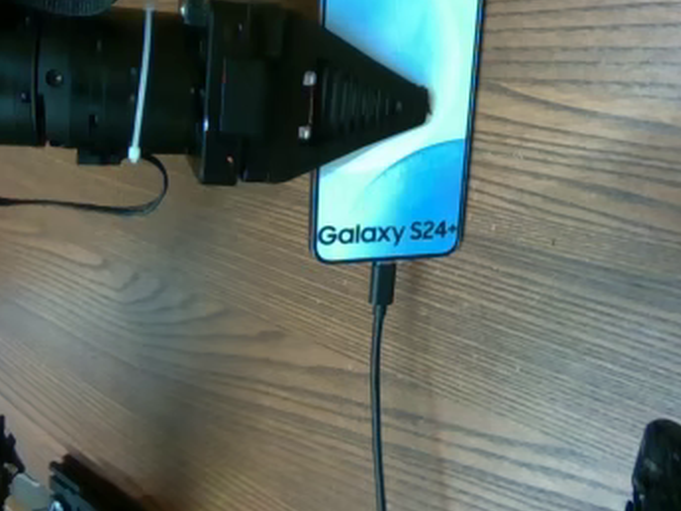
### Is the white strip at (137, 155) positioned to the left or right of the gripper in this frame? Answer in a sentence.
From the hand's current position, the white strip at (137, 155) is to the left.

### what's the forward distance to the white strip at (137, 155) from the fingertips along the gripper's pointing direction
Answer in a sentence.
The remaining forward travel before the fingers are even with the white strip at (137, 155) is 0.161 meters.

